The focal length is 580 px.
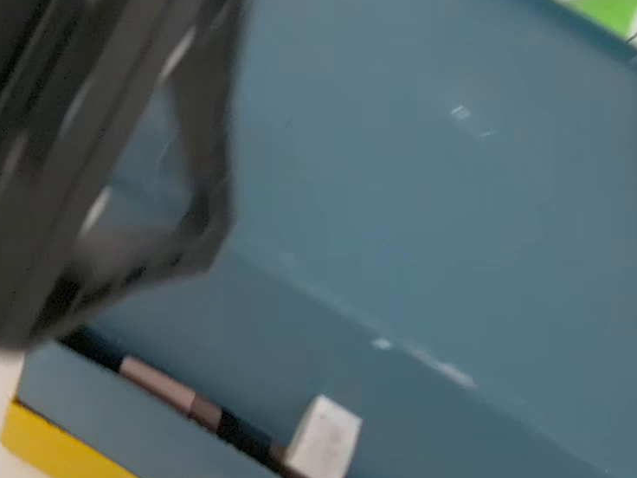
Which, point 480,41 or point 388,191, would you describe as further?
point 480,41

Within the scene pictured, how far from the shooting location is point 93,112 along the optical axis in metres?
0.077

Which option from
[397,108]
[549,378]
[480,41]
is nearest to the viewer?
[549,378]

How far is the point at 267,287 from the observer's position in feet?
0.519

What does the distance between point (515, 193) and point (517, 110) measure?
3.8cm

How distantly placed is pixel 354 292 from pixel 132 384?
88mm

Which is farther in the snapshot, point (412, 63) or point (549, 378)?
point (412, 63)

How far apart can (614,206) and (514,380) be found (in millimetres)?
95

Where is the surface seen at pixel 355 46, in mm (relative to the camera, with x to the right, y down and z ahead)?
(10, -62, 218)

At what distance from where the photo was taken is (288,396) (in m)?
0.191

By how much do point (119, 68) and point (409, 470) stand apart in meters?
0.163

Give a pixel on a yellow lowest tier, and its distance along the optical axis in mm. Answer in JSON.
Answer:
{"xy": [102, 464], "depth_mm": 254}

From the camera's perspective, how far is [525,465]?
0.602 feet

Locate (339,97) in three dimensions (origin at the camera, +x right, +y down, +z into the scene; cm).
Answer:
(0.4, -4.2, 20.1)

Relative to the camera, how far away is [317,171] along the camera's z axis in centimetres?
18.1

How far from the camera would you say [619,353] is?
0.684 ft

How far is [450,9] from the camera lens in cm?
25.9

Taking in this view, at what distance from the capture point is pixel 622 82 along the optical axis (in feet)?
0.968
